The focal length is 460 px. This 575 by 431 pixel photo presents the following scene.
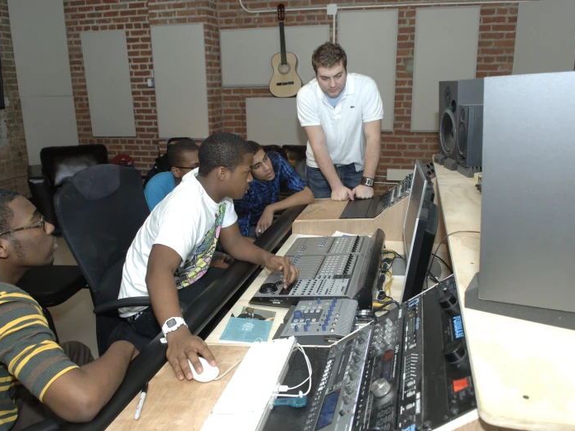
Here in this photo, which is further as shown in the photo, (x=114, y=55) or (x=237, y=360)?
(x=114, y=55)

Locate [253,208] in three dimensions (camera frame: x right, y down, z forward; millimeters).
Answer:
(-201, -44, 2710)

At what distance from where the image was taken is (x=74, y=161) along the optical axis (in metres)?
4.43

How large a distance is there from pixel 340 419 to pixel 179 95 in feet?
15.3

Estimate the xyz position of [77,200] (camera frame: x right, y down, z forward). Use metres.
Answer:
(-0.78, -0.06, 1.71)

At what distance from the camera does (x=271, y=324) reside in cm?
131

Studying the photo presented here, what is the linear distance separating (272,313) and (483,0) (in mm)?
4146

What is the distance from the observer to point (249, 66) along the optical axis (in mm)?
4941

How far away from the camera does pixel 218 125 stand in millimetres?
5126

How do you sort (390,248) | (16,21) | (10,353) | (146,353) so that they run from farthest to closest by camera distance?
(16,21) → (390,248) → (146,353) → (10,353)

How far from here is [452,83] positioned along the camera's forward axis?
2323 millimetres

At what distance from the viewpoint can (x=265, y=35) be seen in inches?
190

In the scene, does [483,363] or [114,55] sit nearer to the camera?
[483,363]

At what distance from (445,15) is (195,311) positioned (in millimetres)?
4128

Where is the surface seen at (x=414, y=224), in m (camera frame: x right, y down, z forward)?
(0.38, 0.03, 1.38)

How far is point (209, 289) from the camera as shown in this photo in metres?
1.44

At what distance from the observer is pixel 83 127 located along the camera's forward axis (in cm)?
563

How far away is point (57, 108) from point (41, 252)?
4830 millimetres

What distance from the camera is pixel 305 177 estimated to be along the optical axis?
4.22 metres

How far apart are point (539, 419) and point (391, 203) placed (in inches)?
61.6

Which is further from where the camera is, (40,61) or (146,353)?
(40,61)

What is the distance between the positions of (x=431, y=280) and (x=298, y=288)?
493mm

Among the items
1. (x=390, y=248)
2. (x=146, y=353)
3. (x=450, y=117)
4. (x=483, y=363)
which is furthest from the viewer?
(x=450, y=117)
